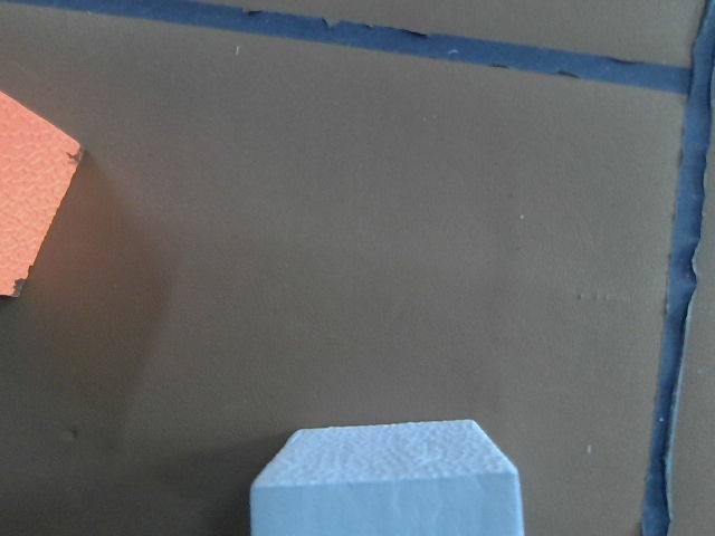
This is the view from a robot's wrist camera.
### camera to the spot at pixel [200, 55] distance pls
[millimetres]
approx. 195 millimetres

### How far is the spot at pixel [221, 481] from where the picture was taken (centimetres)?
approx. 17.6 centimetres

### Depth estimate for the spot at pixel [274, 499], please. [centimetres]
approx. 11.4 centimetres

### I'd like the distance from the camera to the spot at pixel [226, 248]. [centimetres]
approx. 18.6 centimetres

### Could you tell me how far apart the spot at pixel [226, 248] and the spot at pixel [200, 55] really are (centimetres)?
approx. 7.5 centimetres

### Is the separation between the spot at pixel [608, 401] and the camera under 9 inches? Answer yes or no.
yes

